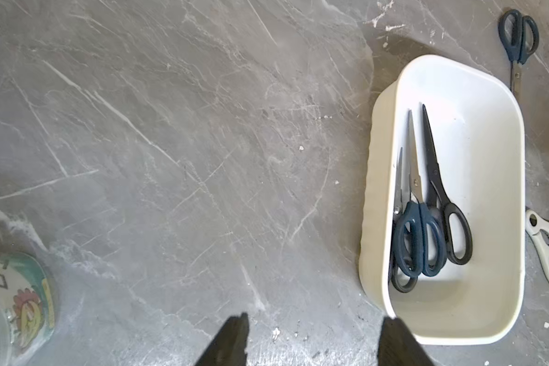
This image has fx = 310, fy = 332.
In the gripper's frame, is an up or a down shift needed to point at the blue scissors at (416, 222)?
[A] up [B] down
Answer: [B]
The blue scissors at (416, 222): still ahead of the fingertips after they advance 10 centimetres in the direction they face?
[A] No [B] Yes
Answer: [B]
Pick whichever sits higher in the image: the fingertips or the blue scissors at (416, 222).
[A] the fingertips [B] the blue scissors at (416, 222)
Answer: [B]
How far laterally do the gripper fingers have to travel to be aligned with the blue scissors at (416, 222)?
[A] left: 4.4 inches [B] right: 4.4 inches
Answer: [B]
